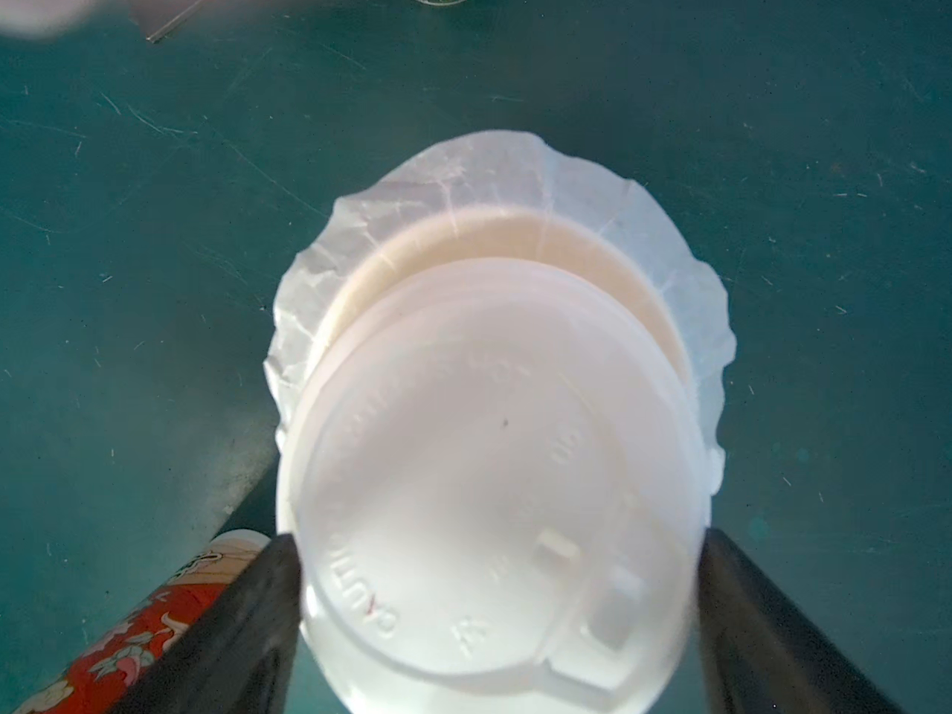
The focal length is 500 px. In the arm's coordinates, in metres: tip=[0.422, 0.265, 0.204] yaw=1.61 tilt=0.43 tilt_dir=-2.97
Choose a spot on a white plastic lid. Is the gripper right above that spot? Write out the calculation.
White plastic lid: at (497, 470)
Going straight down, the gripper lands at: (487, 578)
Error right in the image ≈ 0.002 m
Error up in the image ≈ 0.022 m
Image right, in the arm's axes = (cos(yaw), sin(yaw)) = (cos(1.61), sin(1.61)) = (-0.039, 0.999)
Image up, in the arm's axes = (-sin(yaw), cos(yaw)) = (-0.999, -0.039)
Move = error right × image right + error up × image up = 0.002 × (-0.039, 0.999) + 0.022 × (-0.999, -0.039) = (-0.022, 0.001) m
Goal = tip + move = (0.422, 0.265) + (-0.022, 0.001) = (0.400, 0.266) m
Length of the move = √((-0.022)² + 0.001²) = 0.022 m
Lined up (within 0.02 m)? 0.022 ≥ 0.02, so no
